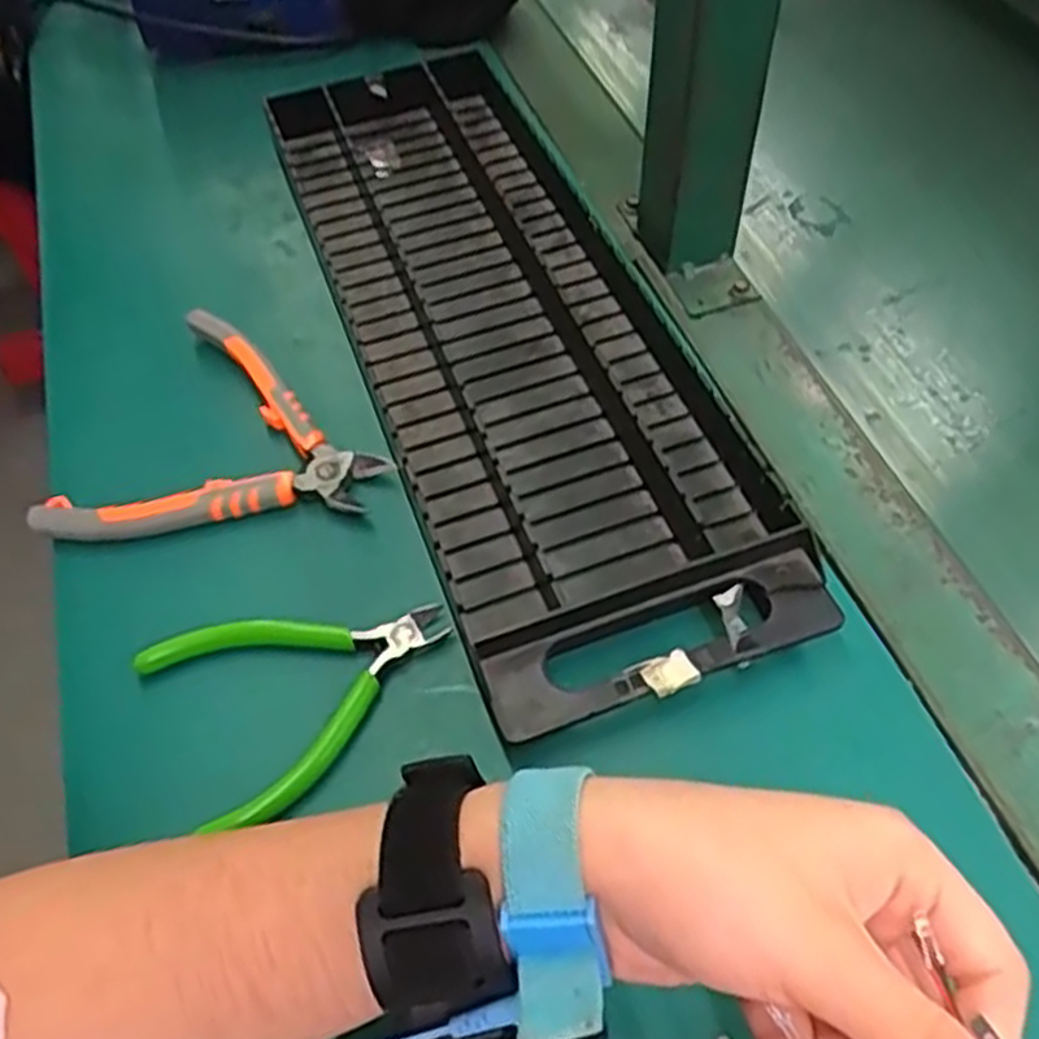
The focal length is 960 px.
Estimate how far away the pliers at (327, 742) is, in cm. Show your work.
Edges: (197, 832), (443, 607)
Physical size across the line of sight: about 12.7 cm
Size in pixels = sqrt((443 - 197)^2 + (832 - 607)^2) = 333 px
Depth = focal length * physical size / size in pixels = 960 * 12.7 / 333 = 36.6 cm
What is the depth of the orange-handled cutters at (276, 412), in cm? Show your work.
Edges: (230, 325), (55, 540)
Physical size across the line of sight: about 12.4 cm
Size in pixels = sqrt((230 - 55)^2 + (540 - 325)^2) = 277 px
Depth = focal length * physical size / size in pixels = 960 * 12.4 / 277 = 43.0 cm
